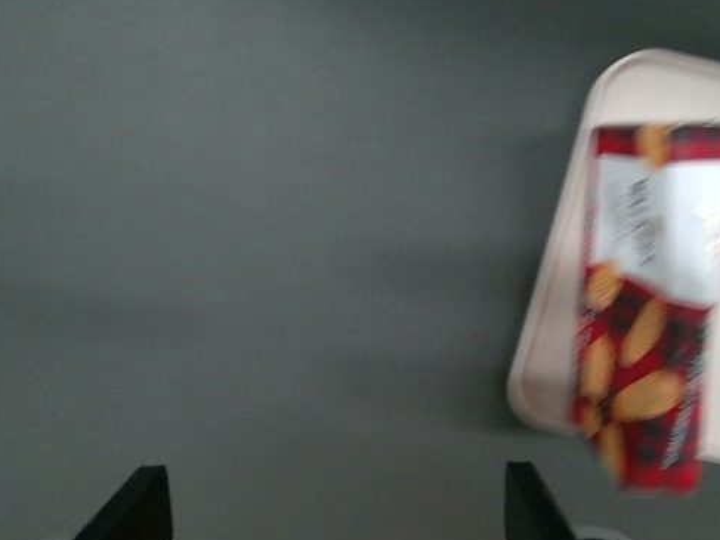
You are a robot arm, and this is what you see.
<question>Which of these two is further from the camera: the spot at (247, 429), the spot at (142, 42)? Answer in a sentence.</question>
<answer>Of the two, the spot at (247, 429) and the spot at (142, 42), the farther is the spot at (247, 429).</answer>
<question>How far off is the spot at (719, 144) from whoever took this picture? Answer in a sentence.</question>
<answer>The picture puts the spot at (719, 144) at a depth of 10.4 inches.</answer>
<question>For this image, determine the depth of the spot at (423, 157). Tell me briefly.</question>
<answer>The camera depth at the spot at (423, 157) is 15.1 inches.</answer>
<question>I want to know how far the spot at (263, 120) is from the camera. Tell me briefly.</question>
<answer>The camera depth at the spot at (263, 120) is 15.0 inches.</answer>
<question>Where along the depth axis is the spot at (221, 413), counting from the camera? Answer in a sentence.</question>
<answer>Relative to the camera, the spot at (221, 413) sits at a depth of 16.9 inches.</answer>
<question>Please determine how far apart the spot at (247, 429) and the spot at (142, 42) are. Answer in a sentence.</question>
<answer>The real-world distance between the spot at (247, 429) and the spot at (142, 42) is approximately 10.9 inches.</answer>
<question>From this vantage point, how far off is the spot at (462, 185)? Answer in a sentence.</question>
<answer>Seen from the camera, the spot at (462, 185) lies at a depth of 15.2 inches.</answer>
